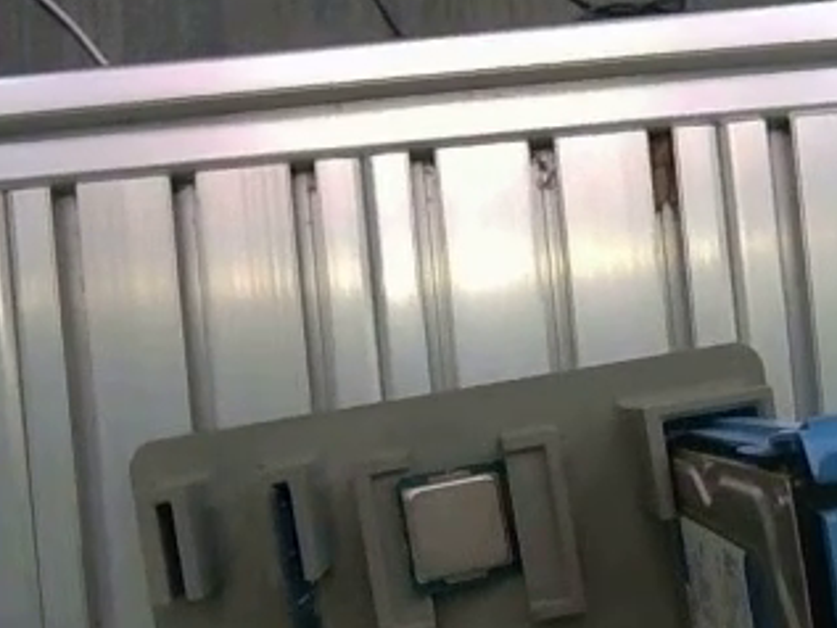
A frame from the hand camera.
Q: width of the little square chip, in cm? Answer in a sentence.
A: It measures about 3.1 centimeters.
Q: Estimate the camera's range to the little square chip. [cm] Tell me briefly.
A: Estimated at 32.8 centimeters.
